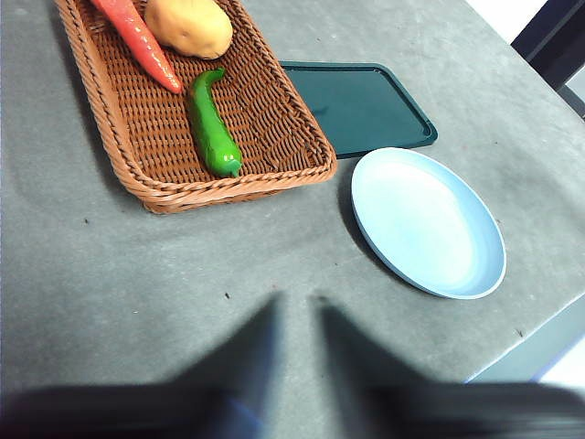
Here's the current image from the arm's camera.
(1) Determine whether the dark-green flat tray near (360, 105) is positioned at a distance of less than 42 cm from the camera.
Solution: No
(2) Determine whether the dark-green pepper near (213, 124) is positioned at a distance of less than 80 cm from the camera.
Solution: Yes
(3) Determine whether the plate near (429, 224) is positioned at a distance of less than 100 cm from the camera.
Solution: Yes
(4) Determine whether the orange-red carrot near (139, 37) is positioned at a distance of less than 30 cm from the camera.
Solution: No
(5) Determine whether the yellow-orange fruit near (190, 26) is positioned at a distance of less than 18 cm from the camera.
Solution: No
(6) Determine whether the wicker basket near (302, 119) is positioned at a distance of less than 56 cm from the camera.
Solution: Yes
